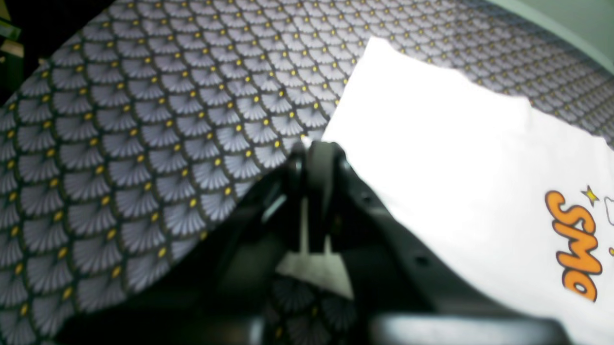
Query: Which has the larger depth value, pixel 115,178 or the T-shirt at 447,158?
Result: the T-shirt at 447,158
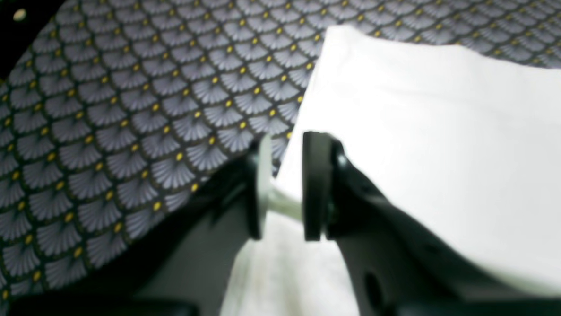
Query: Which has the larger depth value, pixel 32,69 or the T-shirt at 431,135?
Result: pixel 32,69
